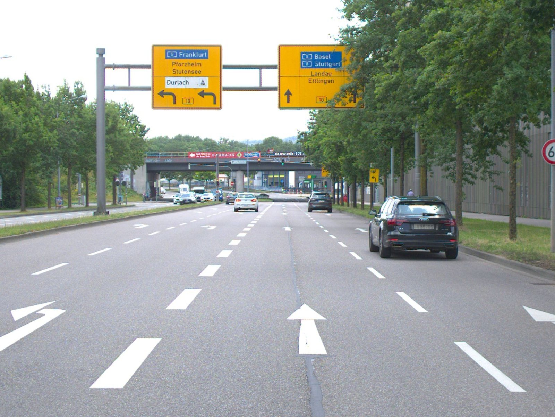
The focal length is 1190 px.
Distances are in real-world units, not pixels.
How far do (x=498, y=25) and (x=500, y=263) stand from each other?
8.46m

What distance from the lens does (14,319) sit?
13466 millimetres

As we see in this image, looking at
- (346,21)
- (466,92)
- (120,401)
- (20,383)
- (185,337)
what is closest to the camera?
(120,401)

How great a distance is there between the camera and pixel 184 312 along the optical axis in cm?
1444

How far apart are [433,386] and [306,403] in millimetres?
1316

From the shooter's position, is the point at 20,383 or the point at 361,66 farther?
the point at 361,66

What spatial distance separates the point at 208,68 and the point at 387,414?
47.4 meters

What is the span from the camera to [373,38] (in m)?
47.0

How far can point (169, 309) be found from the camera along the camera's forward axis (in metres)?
14.9

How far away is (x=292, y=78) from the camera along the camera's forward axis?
54.6 m

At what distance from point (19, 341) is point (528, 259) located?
1539 cm

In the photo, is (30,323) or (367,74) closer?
(30,323)

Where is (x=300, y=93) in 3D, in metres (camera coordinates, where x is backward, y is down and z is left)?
(-54.37, -5.20, -1.05)

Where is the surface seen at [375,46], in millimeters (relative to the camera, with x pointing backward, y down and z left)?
(-48275, -6528, -3967)

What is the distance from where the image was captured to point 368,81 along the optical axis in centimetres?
5458

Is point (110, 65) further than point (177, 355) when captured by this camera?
Yes

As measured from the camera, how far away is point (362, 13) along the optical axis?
164 ft

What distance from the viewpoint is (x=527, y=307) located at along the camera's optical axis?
15.9 metres

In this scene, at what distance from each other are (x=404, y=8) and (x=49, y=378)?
40.9 meters

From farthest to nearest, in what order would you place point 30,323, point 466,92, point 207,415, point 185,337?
1. point 466,92
2. point 30,323
3. point 185,337
4. point 207,415

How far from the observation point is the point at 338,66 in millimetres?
54555

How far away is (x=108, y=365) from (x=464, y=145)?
3633 centimetres

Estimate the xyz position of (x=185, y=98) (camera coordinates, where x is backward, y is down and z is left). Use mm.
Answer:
(-54731, -5015, 4218)
